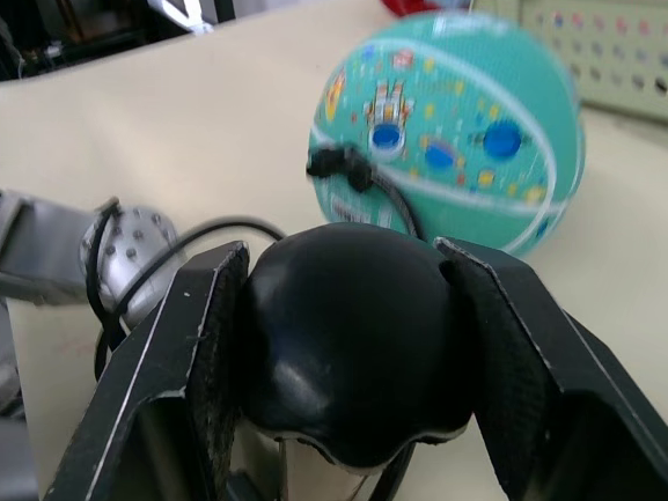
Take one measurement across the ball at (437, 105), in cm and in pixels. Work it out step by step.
Real span ≈ 13.4 cm
Edges: (359, 47), (569, 203)
Apparent span = √((569 − 359)² + (203 − 47)²) = 262 px
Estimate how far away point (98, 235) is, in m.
0.257
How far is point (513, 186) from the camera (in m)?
0.204
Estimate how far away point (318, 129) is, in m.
0.261
